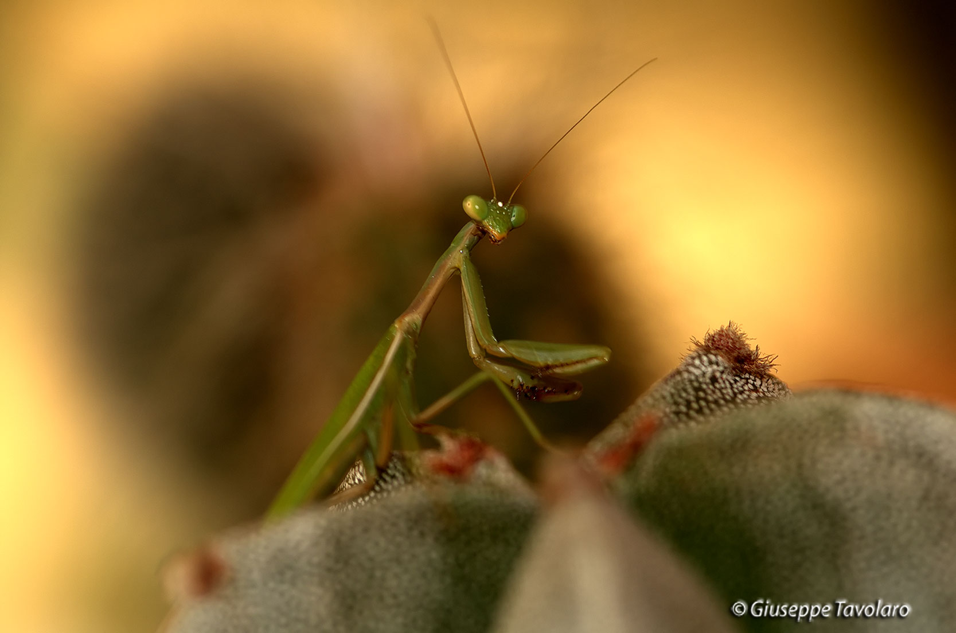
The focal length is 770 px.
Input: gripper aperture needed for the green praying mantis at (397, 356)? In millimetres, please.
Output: 18 millimetres
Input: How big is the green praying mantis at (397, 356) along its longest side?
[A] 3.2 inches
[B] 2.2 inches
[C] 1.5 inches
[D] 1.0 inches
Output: B
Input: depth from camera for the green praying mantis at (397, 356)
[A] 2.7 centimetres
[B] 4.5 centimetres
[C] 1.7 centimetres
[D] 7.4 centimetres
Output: D
